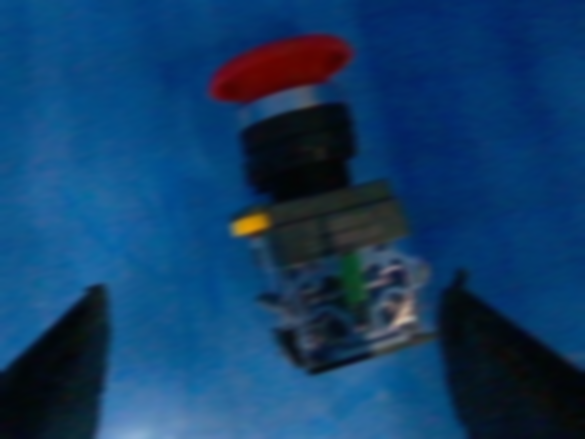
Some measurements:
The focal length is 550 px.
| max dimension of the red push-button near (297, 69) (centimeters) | 4.1 |
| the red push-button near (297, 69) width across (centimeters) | 1.3 |
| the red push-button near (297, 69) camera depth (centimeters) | 14.6 |
